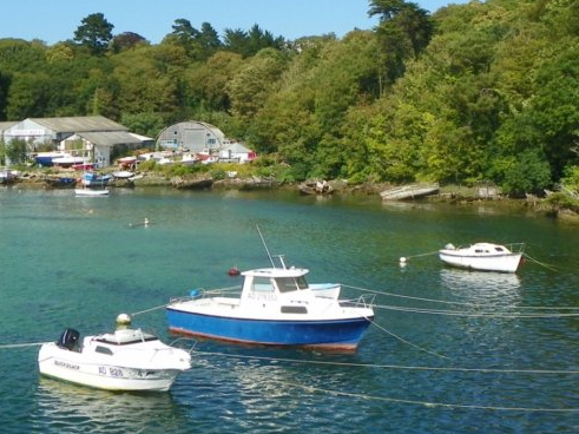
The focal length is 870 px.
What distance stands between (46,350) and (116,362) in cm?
347

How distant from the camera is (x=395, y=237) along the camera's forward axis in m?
66.5

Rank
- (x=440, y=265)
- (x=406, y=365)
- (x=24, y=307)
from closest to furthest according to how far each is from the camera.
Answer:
(x=406, y=365)
(x=24, y=307)
(x=440, y=265)

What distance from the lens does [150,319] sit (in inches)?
1605

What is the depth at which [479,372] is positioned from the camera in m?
32.3

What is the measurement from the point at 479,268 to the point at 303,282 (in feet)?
59.2

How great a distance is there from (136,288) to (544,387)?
81.1 feet

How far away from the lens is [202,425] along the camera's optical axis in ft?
89.2

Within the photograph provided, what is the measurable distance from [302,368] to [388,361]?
11.3ft

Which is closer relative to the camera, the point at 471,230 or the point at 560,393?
the point at 560,393

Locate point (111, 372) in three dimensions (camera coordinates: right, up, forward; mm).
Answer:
(-6063, -5257, 29779)

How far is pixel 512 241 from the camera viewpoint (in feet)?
207

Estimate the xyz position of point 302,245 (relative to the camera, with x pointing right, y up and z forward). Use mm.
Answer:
(915, -2074, 63384)

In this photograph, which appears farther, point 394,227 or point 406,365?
point 394,227

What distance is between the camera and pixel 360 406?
2896 centimetres

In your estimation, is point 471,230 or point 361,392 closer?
point 361,392

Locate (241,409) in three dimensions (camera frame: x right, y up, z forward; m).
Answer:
(-1.58, -6.25, 28.61)

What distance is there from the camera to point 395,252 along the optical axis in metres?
59.3

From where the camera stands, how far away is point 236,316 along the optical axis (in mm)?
35906

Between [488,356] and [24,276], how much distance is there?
2927 centimetres

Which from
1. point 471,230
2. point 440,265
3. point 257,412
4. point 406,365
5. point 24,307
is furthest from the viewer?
point 471,230

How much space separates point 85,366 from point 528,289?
25.6 metres

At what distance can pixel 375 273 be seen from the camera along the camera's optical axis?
171 feet
